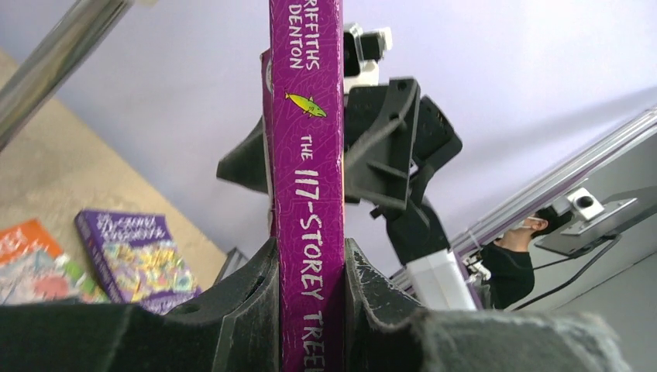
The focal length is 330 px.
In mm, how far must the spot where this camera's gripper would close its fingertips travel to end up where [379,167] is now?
104

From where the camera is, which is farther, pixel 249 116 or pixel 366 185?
pixel 249 116

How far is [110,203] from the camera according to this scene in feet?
1.757

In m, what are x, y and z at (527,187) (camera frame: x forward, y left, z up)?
(0.673, -0.394, 0.002)

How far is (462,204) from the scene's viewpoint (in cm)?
69.2

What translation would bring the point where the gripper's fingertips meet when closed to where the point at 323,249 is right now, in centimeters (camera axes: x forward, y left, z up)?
(-3.9, -0.4, 0.5)

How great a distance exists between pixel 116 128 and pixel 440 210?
0.657m

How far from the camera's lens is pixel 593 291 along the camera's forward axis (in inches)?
110.18

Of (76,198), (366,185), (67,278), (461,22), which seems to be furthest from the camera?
(461,22)

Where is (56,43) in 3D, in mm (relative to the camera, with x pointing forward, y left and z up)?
(235, 198, 104)

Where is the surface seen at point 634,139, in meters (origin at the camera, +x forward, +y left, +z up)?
(0.614, -0.561, 0.092)

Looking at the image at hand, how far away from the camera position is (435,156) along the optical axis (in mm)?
341

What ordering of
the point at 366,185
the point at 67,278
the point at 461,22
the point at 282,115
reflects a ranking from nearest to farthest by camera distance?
1. the point at 282,115
2. the point at 366,185
3. the point at 67,278
4. the point at 461,22

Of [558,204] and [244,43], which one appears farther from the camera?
[558,204]

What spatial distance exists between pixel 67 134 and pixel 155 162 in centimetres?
14.3

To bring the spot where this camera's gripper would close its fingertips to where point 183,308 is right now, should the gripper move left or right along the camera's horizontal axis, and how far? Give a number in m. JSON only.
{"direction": "left", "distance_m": 0.025}

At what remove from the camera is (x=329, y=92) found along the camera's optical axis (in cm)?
10.8

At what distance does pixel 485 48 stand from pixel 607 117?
0.284 m

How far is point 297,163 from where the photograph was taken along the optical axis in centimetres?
10.9

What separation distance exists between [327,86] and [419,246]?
0.275m

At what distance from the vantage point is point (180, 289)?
0.488m

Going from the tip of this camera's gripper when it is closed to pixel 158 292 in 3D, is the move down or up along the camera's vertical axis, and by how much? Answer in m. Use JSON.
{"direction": "down", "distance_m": 0.116}

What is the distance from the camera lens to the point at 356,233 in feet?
2.329

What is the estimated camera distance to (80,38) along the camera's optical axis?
236 millimetres

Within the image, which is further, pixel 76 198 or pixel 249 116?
pixel 249 116

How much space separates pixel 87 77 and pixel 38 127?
13.4cm

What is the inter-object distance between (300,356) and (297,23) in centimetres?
10.8
